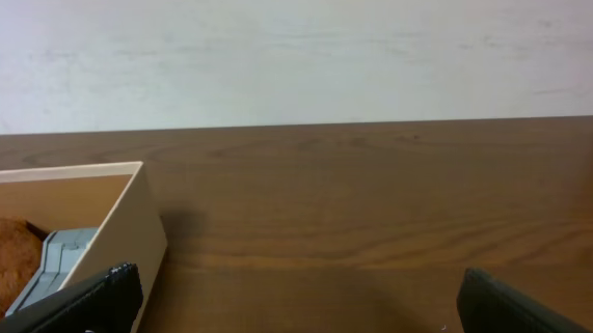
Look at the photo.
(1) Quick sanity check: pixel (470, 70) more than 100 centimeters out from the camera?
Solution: no
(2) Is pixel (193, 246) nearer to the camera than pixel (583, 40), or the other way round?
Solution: Pixel (193, 246), by the look of it.
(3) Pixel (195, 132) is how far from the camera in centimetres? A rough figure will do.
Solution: It's roughly 61 centimeters from the lens.
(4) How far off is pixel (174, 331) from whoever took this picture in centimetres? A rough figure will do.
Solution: Around 27 centimeters.
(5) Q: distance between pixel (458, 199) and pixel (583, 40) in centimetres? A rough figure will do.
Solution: Close to 38 centimeters.
